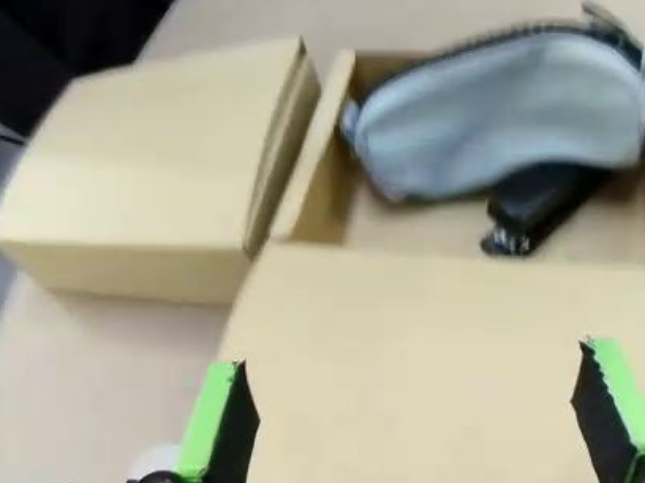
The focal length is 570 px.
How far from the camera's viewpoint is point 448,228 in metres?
0.411

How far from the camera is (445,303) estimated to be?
28.4 cm

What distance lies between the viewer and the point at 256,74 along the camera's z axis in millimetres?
411

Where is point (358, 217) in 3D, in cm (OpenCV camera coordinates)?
(2.7, -1.9, 43.7)

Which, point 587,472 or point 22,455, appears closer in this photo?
point 587,472

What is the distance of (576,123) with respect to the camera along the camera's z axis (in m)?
0.344

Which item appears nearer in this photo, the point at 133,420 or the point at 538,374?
the point at 538,374

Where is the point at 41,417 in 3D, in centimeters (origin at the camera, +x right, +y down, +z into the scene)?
(-22.5, 14.0, 40.6)

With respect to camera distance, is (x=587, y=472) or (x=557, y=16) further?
(x=557, y=16)

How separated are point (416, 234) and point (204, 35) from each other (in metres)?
0.392

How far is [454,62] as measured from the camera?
35.0cm

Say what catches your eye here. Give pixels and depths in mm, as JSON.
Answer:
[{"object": "pouch", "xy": [503, 127], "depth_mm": 369}]

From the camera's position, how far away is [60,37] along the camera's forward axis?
632mm

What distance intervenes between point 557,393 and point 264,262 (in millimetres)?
173

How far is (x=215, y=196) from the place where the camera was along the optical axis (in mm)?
361

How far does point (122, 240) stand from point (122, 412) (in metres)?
0.128

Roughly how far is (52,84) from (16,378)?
334 millimetres

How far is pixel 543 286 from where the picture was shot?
0.275m
